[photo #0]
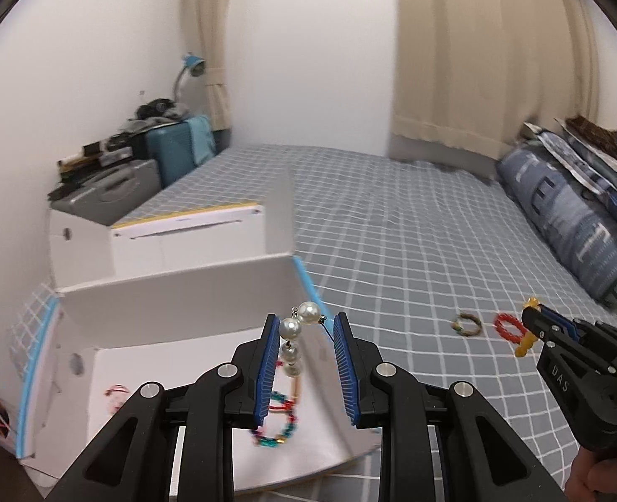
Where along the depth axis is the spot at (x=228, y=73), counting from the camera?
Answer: 108.1 centimetres.
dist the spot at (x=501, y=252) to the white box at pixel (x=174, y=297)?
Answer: 78.8 centimetres.
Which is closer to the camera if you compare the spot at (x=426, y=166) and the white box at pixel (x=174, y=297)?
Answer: The white box at pixel (x=174, y=297).
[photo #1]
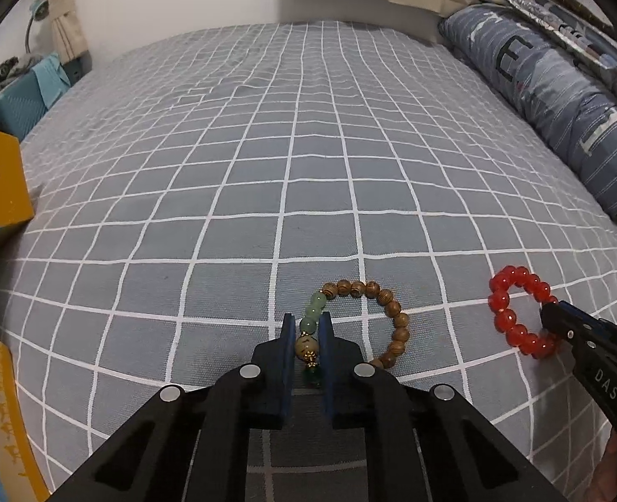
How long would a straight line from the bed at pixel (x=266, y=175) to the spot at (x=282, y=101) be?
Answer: 18.1 centimetres.
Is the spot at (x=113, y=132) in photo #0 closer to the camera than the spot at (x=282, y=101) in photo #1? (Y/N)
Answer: N.
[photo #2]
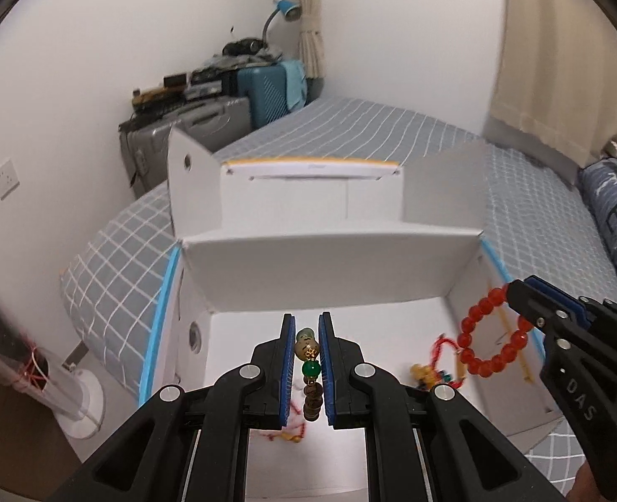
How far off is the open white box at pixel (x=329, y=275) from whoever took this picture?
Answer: 27.4 centimetres.
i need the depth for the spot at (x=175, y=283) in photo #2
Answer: 20.1 centimetres.
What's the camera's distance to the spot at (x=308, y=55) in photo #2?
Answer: 94.3 centimetres.
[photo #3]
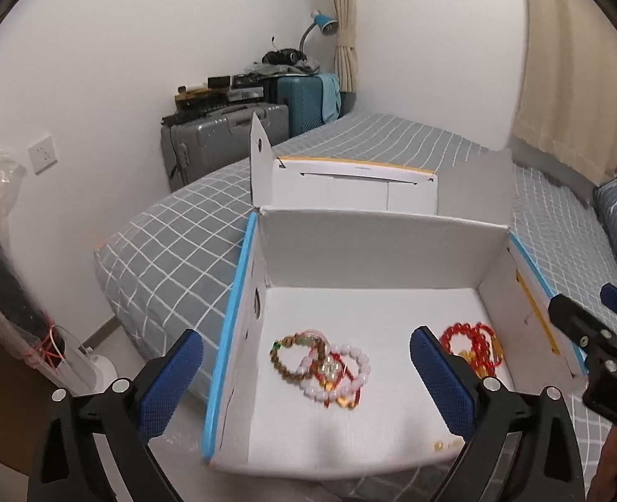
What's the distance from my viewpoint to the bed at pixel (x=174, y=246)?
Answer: 38.4 centimetres.
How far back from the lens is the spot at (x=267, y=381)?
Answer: 23.9 centimetres.
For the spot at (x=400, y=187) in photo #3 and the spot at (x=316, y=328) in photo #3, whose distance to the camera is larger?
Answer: The spot at (x=400, y=187) in photo #3.
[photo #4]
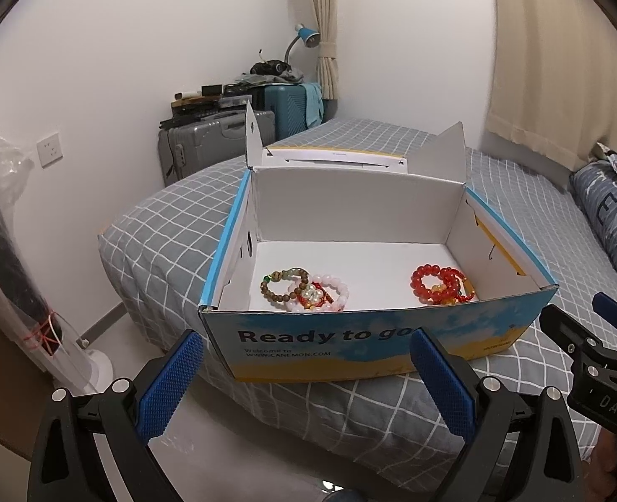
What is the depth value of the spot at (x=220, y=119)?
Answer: 79.9 centimetres.
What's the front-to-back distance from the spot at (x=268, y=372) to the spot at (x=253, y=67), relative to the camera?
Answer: 79.5 centimetres.
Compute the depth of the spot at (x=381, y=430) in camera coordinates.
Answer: 20.7 centimetres.
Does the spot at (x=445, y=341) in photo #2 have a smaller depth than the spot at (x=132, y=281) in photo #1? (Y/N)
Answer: N.
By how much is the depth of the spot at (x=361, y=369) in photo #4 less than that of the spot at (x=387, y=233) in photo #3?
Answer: 7.3 centimetres.
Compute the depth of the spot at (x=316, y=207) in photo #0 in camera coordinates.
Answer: 76.8 centimetres.
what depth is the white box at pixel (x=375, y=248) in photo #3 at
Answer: 29.4 centimetres.
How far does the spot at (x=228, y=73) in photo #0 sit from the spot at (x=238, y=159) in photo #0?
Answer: 52.0 centimetres.
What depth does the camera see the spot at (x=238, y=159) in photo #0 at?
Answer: 111.9 centimetres.
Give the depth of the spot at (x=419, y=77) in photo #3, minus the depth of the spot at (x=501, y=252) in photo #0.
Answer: 37.8 centimetres.
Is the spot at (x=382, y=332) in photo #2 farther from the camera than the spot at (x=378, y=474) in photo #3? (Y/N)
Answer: Y.
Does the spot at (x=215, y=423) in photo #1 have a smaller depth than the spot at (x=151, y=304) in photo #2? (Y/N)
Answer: Y.
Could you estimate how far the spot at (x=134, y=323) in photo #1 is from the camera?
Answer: 11.6 centimetres.
